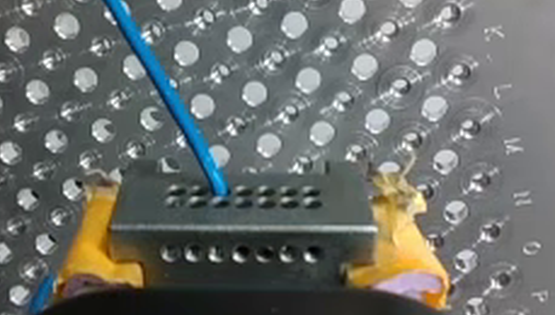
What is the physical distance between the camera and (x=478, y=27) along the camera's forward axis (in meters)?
0.271

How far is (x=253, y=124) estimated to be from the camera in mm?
291

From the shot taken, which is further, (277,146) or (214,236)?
(277,146)

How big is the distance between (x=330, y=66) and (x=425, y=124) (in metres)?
0.043

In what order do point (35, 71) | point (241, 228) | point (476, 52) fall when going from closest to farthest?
1. point (241, 228)
2. point (476, 52)
3. point (35, 71)

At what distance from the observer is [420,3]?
0.889ft

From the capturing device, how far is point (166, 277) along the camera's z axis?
12.6 cm

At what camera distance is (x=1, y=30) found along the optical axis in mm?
291

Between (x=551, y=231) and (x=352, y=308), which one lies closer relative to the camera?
(x=352, y=308)

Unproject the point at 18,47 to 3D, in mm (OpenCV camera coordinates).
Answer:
(-104, -44, 292)

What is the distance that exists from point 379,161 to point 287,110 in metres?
0.042

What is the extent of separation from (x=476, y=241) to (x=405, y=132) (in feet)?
0.174

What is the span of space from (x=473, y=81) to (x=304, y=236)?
175 mm

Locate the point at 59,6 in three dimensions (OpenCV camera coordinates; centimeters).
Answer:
(-8.6, -5.9, 28.5)

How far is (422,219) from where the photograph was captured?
293mm

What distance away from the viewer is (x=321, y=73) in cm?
28.2

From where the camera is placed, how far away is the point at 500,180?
0.286 m

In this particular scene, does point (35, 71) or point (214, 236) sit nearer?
point (214, 236)

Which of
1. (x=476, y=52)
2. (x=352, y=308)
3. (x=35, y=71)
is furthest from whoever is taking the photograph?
(x=35, y=71)

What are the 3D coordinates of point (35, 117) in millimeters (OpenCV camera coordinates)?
(-101, -17, 301)

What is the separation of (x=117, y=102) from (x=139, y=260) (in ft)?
0.595

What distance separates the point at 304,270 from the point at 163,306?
40mm

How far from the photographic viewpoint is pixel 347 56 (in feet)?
0.917
